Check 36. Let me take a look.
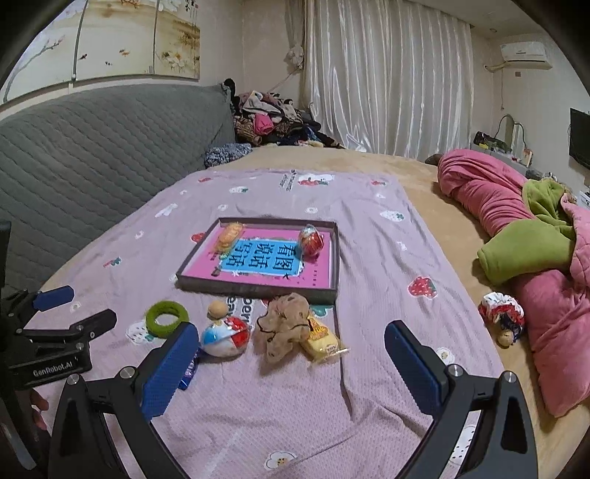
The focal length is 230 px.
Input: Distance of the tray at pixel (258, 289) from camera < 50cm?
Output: Yes.
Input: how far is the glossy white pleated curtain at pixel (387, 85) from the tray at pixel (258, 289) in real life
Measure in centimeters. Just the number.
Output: 272.3
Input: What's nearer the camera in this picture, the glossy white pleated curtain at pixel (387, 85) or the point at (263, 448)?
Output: point at (263, 448)
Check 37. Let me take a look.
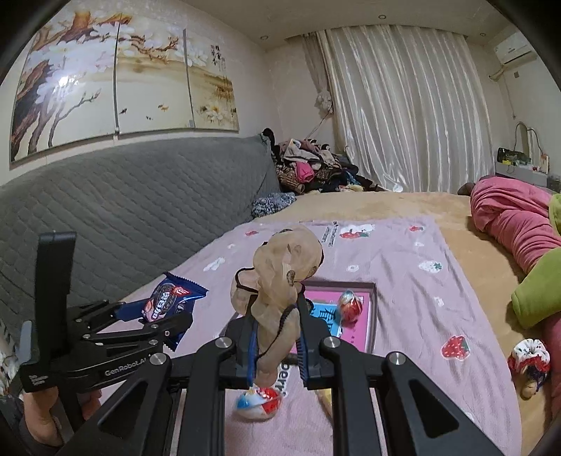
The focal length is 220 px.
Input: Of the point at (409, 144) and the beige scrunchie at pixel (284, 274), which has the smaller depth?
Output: beige scrunchie at pixel (284, 274)
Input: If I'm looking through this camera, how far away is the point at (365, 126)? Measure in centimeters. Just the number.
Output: 207.9
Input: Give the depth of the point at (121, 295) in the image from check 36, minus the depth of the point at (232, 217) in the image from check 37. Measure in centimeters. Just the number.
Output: -89.8
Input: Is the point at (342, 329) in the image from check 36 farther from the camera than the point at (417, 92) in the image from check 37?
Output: No.
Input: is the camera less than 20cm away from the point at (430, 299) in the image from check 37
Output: No.
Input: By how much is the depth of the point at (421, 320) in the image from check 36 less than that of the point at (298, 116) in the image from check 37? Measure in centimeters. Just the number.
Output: 213.1
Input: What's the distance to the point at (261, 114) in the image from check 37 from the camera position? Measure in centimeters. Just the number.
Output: 211.7
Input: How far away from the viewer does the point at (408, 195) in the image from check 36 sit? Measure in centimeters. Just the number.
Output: 77.3
